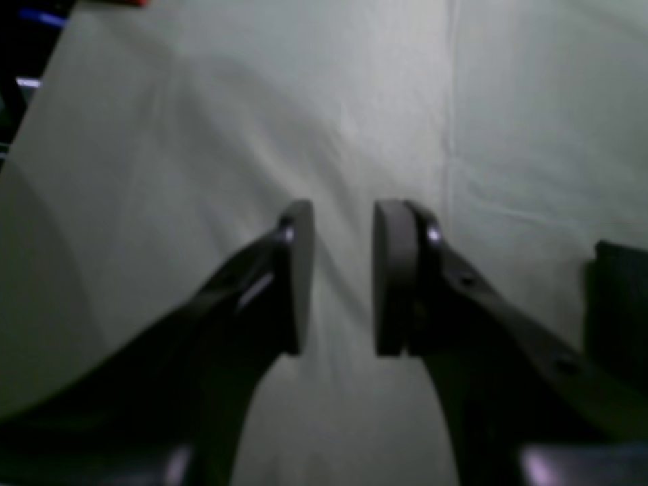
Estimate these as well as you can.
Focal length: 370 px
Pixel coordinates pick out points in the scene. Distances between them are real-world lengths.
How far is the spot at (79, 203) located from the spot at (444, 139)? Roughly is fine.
about 29 centimetres
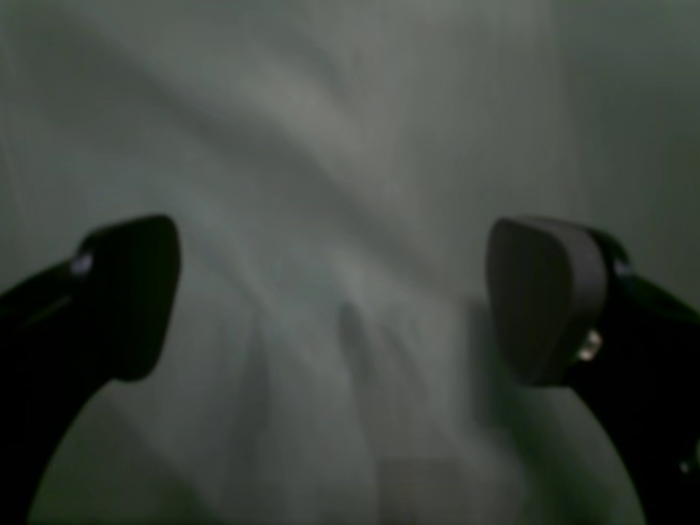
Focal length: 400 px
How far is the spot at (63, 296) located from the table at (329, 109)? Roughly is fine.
about 13 centimetres
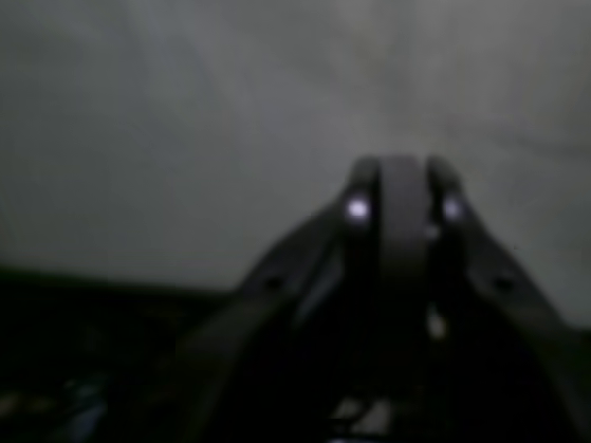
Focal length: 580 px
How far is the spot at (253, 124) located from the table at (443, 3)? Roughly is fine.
about 10 centimetres
